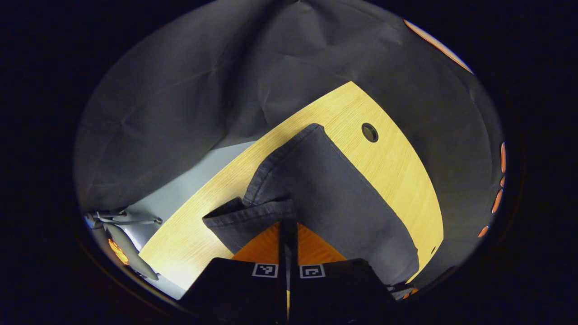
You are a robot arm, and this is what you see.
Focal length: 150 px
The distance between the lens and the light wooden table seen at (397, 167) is 0.308 m.
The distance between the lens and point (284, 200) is 0.216 m.
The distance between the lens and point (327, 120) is 0.287 m.
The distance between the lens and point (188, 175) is 0.856 m.
